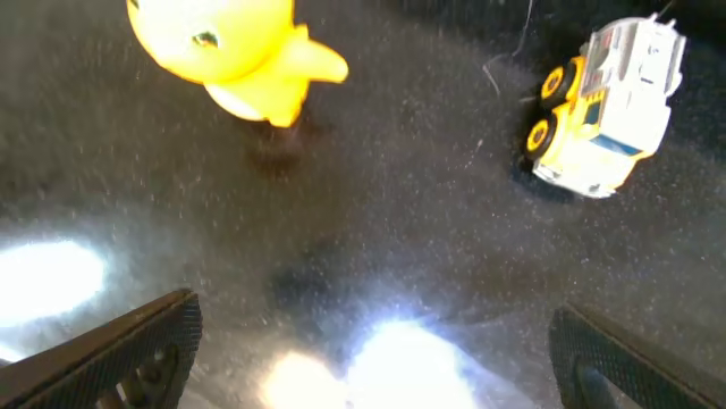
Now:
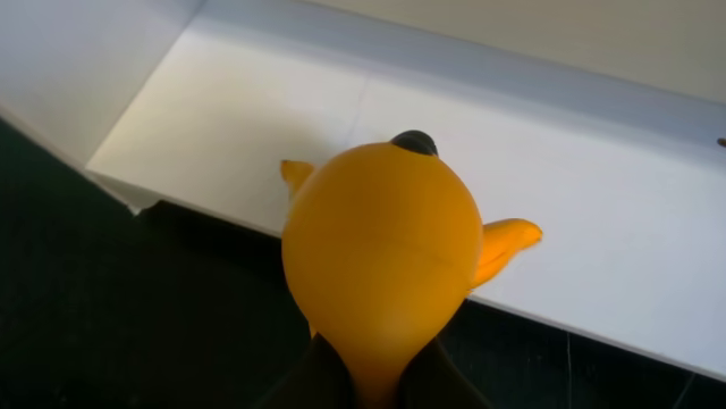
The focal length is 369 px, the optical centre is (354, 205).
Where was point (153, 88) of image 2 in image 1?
out of view
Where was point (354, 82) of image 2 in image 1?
out of view
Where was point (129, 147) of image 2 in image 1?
out of view
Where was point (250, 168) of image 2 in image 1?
out of view
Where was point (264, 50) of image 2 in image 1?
out of view
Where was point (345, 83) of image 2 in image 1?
out of view
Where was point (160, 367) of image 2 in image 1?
out of view
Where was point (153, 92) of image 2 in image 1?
out of view
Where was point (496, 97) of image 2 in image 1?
out of view
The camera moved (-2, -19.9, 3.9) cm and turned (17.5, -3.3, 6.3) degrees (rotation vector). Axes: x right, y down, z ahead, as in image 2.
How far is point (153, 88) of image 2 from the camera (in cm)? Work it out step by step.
In image 1: out of view, so can't triangulate
Estimated depth ~ 27.6 cm
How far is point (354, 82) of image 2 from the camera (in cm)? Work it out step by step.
In image 1: out of view, so can't triangulate
Estimated depth ~ 27.9 cm
